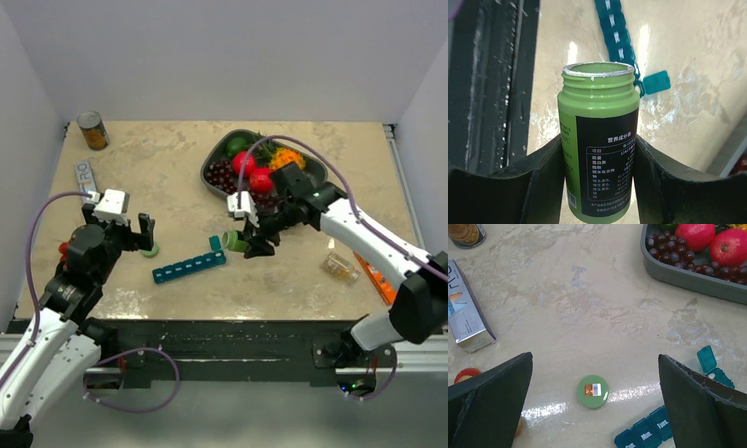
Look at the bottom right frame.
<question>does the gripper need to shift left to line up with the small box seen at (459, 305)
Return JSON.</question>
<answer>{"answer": true}</answer>
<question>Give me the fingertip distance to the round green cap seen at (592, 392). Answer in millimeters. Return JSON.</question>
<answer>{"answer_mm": 194}</answer>
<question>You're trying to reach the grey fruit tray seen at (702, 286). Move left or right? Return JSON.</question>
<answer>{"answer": "right"}</answer>
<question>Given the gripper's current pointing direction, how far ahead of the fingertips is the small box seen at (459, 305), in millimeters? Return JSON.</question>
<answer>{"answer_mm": 187}</answer>
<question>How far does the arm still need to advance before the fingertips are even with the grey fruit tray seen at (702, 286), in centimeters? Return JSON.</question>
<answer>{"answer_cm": 24.0}</answer>
